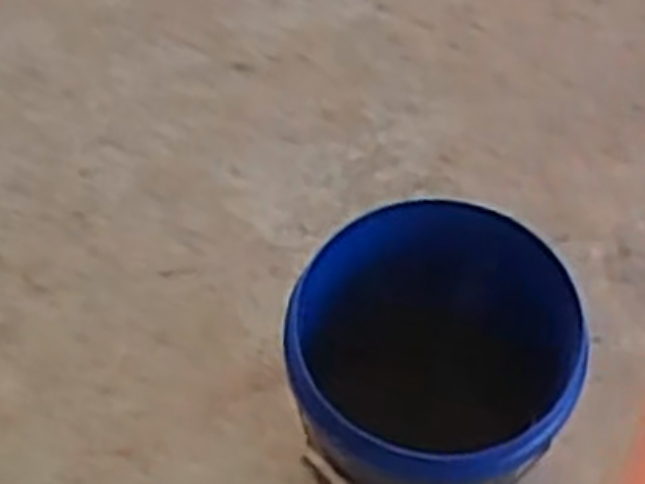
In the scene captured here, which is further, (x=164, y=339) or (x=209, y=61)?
(x=209, y=61)

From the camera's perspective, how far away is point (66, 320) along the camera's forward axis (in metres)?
1.497

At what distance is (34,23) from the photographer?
5.452 ft

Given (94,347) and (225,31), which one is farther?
(225,31)

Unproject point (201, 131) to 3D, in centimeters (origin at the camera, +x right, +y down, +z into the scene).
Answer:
(-15.5, -14.1, 158.2)

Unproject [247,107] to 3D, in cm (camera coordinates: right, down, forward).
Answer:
(-9.7, -17.3, 159.6)

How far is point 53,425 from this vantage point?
1415 millimetres

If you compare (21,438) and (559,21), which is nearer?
(21,438)

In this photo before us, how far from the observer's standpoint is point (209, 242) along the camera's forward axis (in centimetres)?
150.2

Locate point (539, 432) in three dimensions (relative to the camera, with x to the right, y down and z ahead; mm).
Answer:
(196, 173, 1117)

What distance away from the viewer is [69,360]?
1469mm

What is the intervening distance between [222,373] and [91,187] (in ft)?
1.004

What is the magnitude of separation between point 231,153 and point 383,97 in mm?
204

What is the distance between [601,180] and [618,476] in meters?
0.369

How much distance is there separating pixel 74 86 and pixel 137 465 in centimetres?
51.9

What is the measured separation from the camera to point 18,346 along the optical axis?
149.1 centimetres

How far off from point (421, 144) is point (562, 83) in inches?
7.51

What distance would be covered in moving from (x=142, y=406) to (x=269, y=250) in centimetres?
24.5

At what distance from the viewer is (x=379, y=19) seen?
5.327 feet

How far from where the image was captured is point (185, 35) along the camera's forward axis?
163.9 cm

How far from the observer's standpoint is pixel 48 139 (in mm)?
1581
